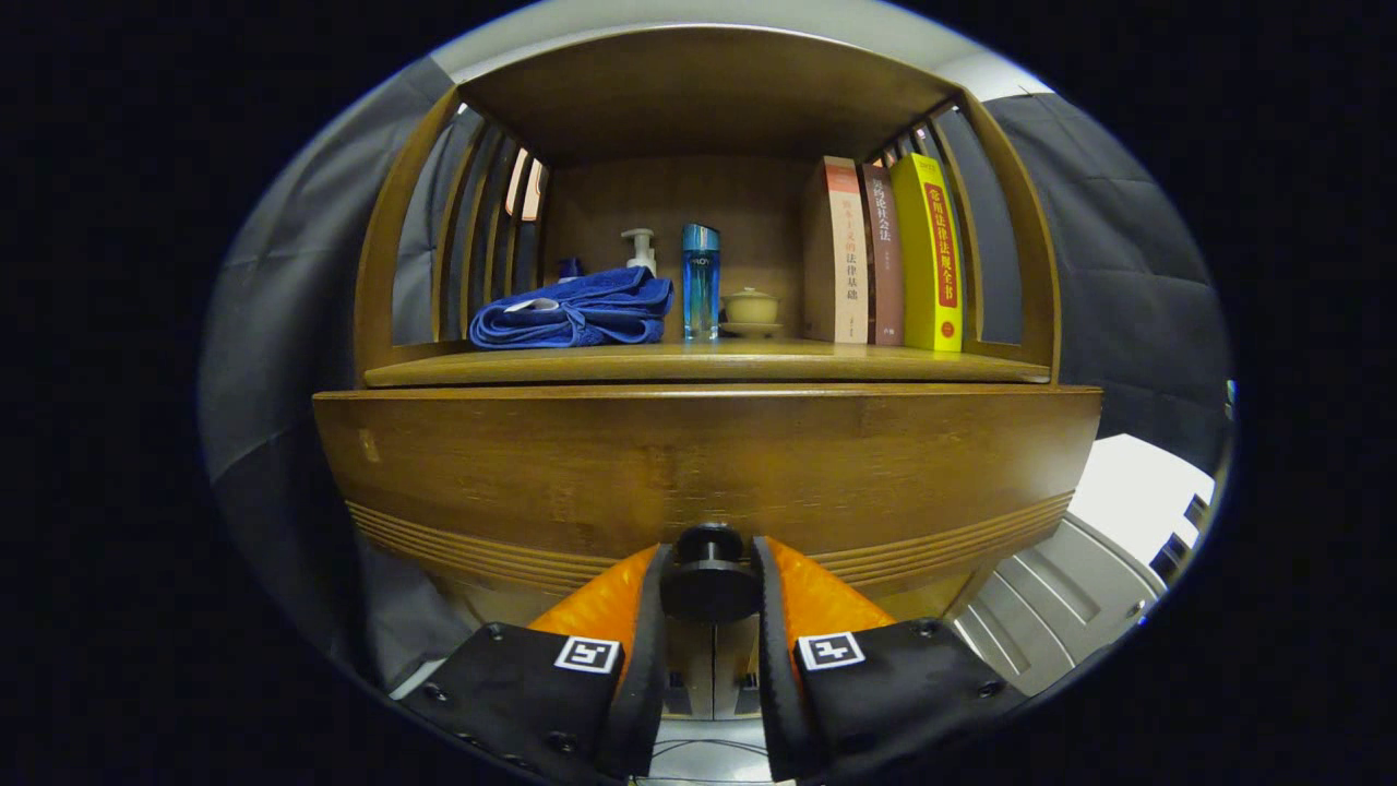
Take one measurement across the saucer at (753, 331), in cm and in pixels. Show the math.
True size ≈ 7.0 cm
Edges: (723, 329), (776, 329)
Size in pixels = 776 − 723 = 53 px
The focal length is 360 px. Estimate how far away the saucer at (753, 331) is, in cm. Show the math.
Distance = focal length × true size / size in pixels = 360 × 7.0 / 53 = 47.5 cm
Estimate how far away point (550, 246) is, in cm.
48.4
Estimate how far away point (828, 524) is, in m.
0.15
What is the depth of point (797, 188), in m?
0.47
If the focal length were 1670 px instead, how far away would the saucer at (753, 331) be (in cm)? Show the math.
Distance = focal length × true size / size in pixels = 1670 × 7.0 / 53 = 220.6 cm
